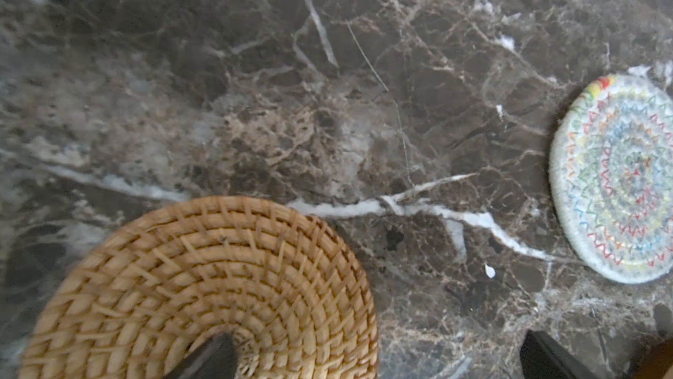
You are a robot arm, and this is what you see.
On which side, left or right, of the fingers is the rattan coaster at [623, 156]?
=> Right.
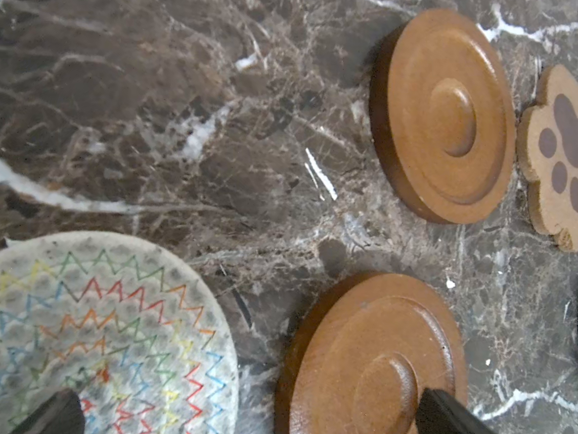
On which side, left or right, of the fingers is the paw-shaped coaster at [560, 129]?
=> Right.
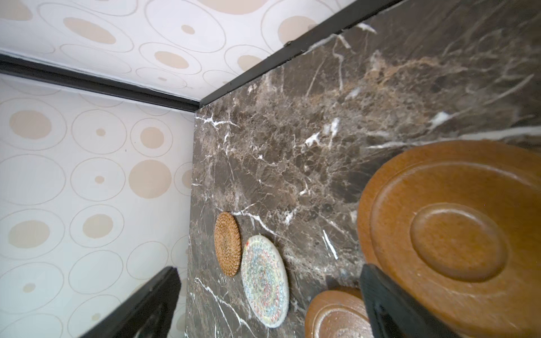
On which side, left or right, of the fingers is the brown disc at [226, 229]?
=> Left.
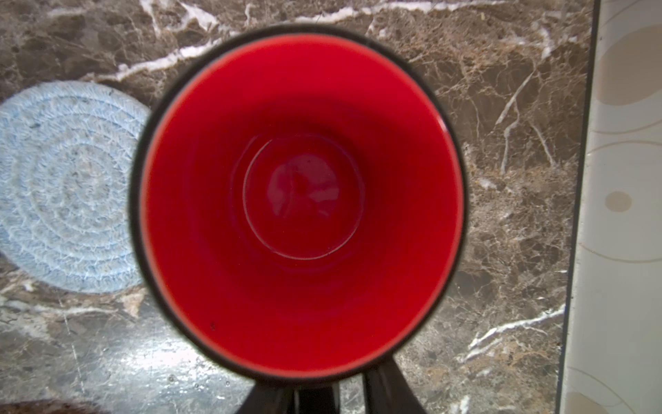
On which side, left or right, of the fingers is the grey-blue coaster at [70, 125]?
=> Left.
